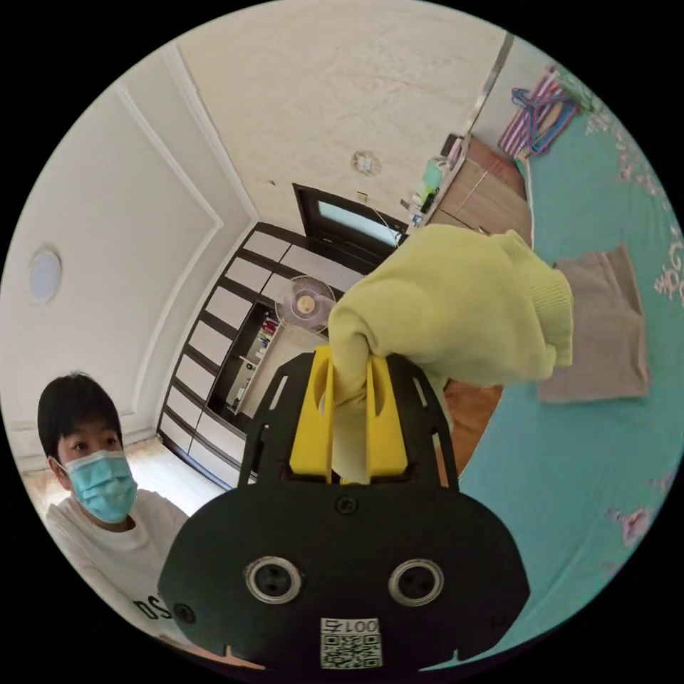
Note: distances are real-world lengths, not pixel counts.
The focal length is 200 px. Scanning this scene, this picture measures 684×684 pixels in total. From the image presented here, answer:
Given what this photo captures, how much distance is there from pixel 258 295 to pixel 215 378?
1265 mm

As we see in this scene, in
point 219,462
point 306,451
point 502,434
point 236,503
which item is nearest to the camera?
point 236,503

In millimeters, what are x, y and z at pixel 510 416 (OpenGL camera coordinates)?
(503, -206, -446)

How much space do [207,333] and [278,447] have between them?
299.4cm

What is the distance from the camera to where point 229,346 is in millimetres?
2404

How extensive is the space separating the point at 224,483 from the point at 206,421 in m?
0.954

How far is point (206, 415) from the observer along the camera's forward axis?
2.278m

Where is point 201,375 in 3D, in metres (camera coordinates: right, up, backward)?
(-1.942, -0.392, -2.336)

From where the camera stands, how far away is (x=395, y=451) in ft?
0.207

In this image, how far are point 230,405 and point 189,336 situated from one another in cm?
116.0

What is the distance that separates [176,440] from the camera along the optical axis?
219.3 cm

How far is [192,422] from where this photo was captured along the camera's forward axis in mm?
2245

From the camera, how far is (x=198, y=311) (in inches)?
95.77

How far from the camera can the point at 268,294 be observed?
8.150ft

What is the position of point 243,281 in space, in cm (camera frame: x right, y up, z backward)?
(-138.0, 92.4, -250.1)

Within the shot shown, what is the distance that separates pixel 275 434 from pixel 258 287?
9.183 feet

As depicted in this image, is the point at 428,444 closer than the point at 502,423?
Yes

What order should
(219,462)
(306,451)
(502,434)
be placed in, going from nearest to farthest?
(306,451) < (502,434) < (219,462)

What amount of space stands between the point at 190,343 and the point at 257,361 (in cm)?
105.6

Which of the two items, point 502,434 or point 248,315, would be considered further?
point 248,315

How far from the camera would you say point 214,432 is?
2260mm

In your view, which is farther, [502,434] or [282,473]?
[502,434]

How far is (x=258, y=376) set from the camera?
8.615 ft
